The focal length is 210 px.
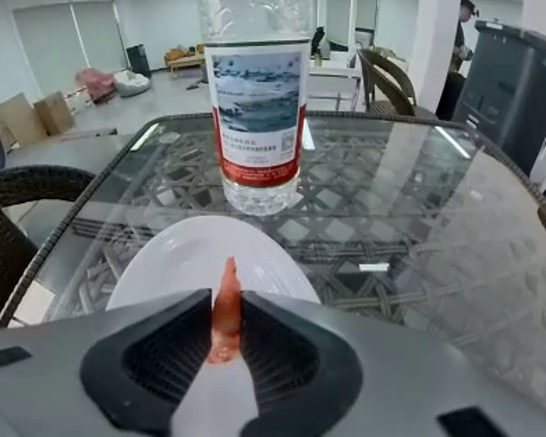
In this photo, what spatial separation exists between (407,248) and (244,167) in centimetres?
14.9

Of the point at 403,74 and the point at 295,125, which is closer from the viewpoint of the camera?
the point at 295,125

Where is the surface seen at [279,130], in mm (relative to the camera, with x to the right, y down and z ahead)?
(5, -49, 112)

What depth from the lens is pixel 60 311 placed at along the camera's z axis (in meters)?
0.107

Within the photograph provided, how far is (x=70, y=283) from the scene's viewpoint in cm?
12.1

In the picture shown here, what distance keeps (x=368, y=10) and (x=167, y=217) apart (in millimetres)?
7208

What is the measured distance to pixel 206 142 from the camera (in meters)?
0.253

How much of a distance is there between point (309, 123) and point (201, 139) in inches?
6.18

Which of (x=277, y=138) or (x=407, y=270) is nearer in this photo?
(x=277, y=138)

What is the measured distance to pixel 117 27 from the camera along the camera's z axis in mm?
3071

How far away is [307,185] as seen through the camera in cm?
20.7

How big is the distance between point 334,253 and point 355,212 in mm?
49

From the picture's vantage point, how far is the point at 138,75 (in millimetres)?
3384

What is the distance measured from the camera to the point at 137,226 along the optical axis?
6.51 inches

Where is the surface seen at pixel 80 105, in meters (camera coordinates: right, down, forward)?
(-3.677, -2.137, 2.611)

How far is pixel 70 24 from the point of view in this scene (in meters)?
1.809

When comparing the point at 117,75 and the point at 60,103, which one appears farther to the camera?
the point at 117,75

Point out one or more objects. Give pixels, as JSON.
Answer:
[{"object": "shrimp", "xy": [226, 313]}, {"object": "table", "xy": [453, 238]}, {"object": "clear ribbed plastic bottle", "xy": [256, 73]}, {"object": "plate", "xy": [178, 256]}]
